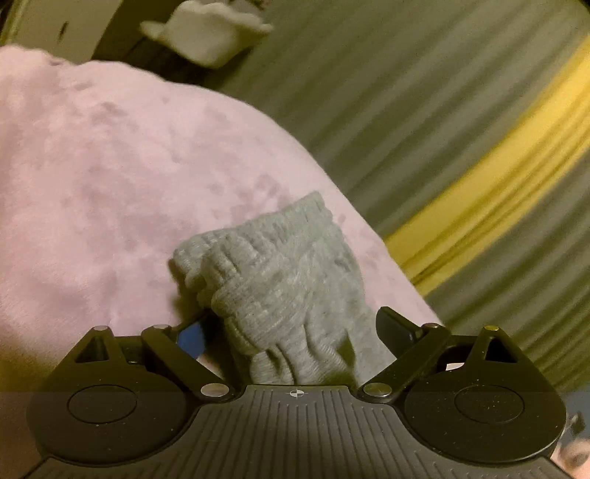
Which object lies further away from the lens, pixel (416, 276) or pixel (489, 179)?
pixel (416, 276)
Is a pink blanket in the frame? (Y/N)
Y
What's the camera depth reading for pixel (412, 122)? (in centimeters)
98.4 centimeters
